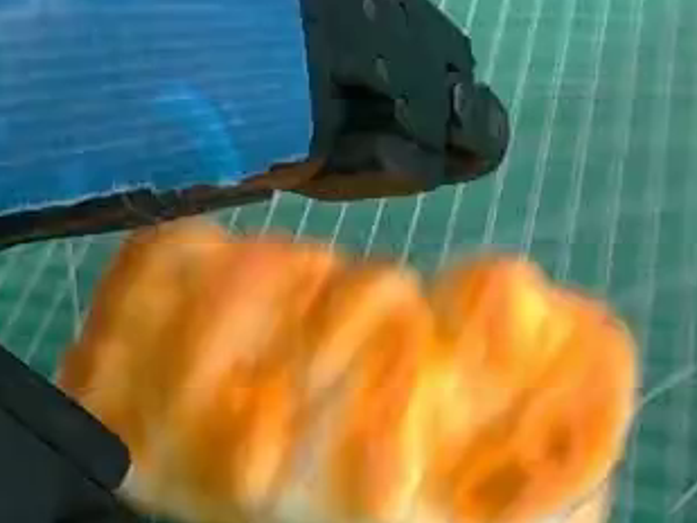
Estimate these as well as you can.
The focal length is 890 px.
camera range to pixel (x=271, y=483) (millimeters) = 147
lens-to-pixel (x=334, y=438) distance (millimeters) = 145
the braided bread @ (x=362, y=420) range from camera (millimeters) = 145
